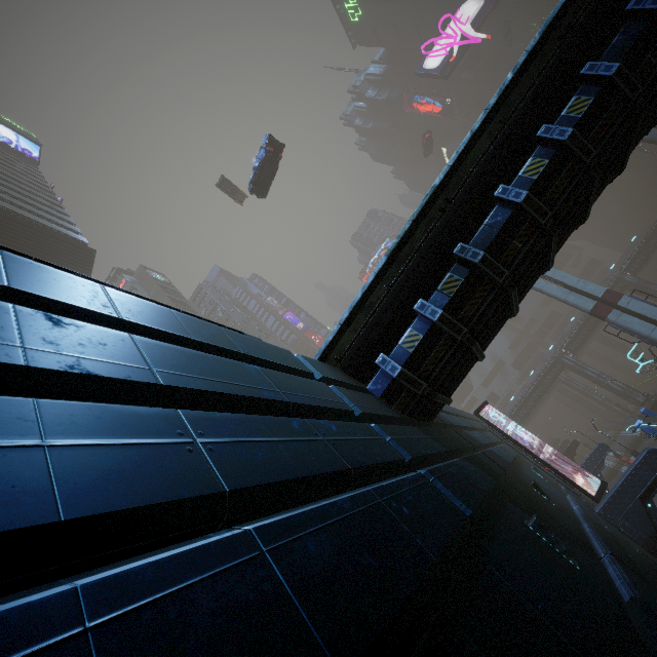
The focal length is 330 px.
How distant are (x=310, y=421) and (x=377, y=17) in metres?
93.1

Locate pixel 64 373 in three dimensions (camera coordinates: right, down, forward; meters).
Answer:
(-1.47, 0.25, 1.82)

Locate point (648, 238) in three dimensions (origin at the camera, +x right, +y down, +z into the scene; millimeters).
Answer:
(44018, -12365, 45219)

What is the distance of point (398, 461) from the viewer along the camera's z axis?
4039mm

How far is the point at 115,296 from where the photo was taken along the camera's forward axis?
3.19 metres

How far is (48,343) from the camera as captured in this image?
76.8 inches

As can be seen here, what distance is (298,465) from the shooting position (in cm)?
246

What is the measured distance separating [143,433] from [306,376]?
3.44m

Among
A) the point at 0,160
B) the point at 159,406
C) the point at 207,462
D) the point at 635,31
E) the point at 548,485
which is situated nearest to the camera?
the point at 207,462

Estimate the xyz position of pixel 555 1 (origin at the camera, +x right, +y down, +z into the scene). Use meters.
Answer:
(32.75, -47.09, 47.31)

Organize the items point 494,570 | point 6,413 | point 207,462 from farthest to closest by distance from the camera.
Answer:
1. point 494,570
2. point 207,462
3. point 6,413

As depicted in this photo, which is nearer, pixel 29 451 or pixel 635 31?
pixel 29 451

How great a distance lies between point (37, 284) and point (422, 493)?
396 centimetres

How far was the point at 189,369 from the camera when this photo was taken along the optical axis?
2770mm

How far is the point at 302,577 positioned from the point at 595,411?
8588 cm

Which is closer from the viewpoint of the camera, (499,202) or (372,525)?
(372,525)

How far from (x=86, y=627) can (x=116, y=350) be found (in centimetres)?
176

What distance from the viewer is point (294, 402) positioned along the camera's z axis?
3.59 meters

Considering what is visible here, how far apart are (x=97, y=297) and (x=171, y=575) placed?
2.55 meters

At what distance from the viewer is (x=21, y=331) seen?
190cm

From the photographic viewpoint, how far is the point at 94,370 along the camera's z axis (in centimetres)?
199

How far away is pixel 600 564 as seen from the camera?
6.77 m

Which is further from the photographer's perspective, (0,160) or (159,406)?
(0,160)
